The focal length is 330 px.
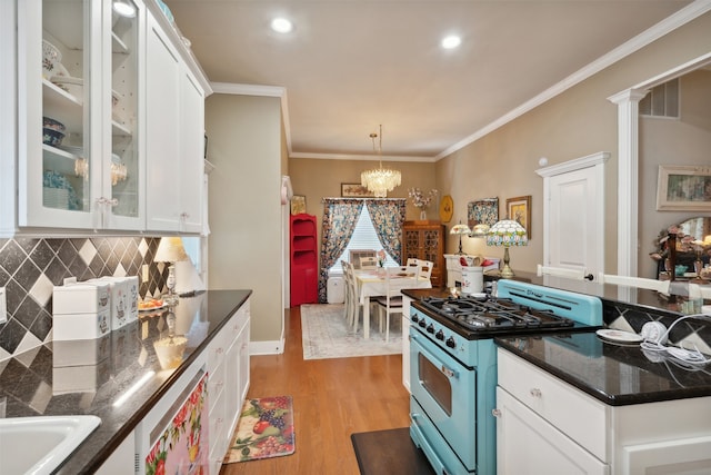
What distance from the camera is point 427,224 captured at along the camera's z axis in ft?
21.2

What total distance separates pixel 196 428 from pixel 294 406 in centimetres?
147

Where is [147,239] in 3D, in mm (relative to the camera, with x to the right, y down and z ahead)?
(-1430, 15, 2293)

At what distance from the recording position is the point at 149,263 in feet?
7.60

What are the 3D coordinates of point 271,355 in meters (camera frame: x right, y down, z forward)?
(-0.94, 1.32, 3.74)

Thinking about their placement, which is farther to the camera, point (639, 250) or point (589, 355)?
point (639, 250)

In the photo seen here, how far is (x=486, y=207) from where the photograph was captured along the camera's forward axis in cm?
516

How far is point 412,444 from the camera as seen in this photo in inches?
85.1

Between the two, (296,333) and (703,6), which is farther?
(296,333)

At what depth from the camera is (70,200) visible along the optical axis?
1.04m

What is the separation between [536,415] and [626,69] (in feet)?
10.7

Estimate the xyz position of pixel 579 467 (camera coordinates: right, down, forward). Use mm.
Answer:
(673, 692, 1005)

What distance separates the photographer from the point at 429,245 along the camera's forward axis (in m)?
6.50

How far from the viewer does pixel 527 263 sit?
4281 mm

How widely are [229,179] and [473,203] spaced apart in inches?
150

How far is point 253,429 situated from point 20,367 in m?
1.54

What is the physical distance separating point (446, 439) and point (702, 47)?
322 centimetres

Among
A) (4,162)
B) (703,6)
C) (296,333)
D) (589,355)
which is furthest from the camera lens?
(296,333)

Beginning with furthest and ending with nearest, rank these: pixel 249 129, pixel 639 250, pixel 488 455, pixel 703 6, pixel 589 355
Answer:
pixel 249 129 → pixel 639 250 → pixel 703 6 → pixel 488 455 → pixel 589 355

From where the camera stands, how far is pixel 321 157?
6.71m

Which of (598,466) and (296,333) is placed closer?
(598,466)

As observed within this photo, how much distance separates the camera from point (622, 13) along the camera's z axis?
8.16 ft

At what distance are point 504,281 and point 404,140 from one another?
4182 millimetres
